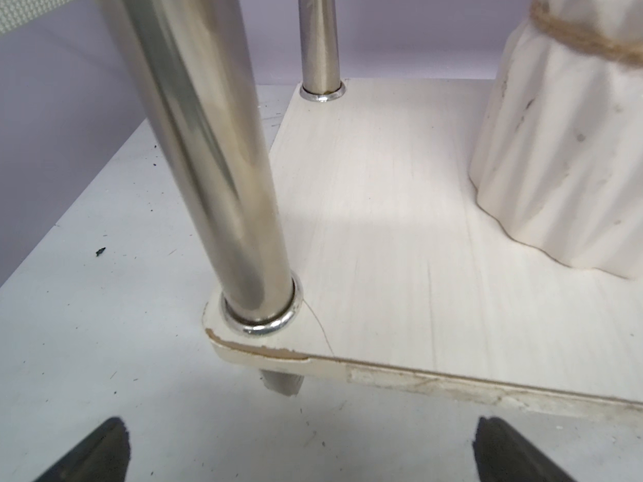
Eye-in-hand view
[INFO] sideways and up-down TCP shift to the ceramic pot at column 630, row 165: right: 94 millimetres, then up: 61 millimetres
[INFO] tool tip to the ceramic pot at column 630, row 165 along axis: 38 millimetres
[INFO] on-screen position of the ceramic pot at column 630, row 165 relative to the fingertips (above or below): above
